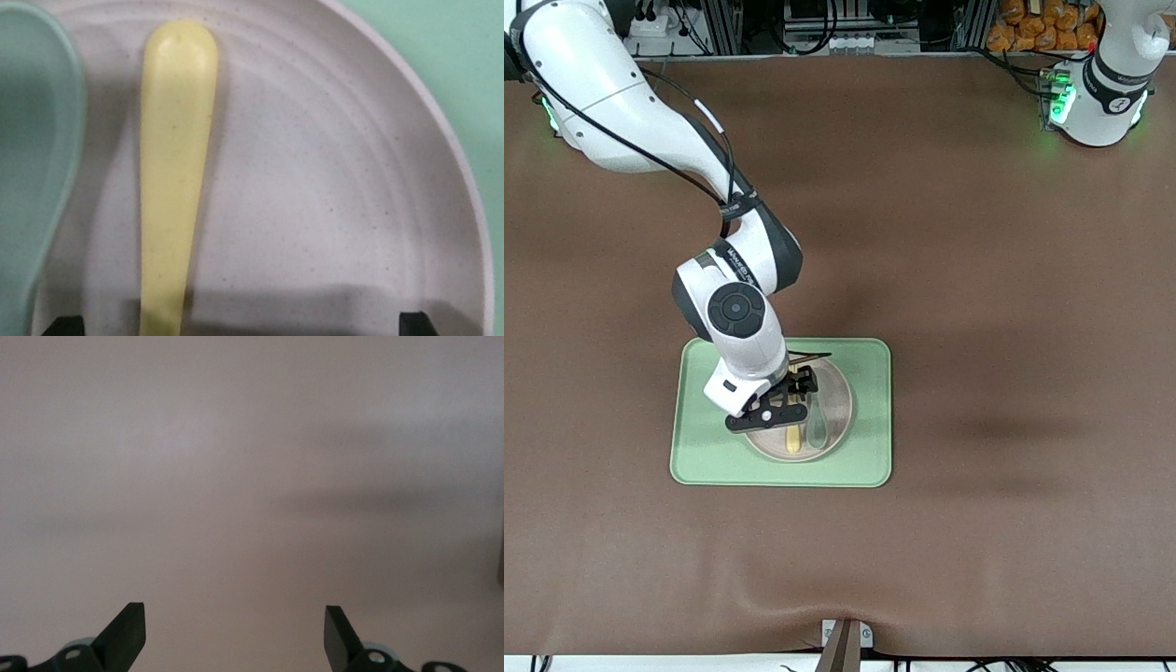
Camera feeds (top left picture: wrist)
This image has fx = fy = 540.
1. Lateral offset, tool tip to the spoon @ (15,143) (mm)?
Left 63 mm
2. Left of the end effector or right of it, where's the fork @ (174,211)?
Left
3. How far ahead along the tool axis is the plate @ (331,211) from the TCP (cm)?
About 0.6 cm
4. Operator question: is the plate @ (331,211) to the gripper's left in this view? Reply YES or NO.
NO
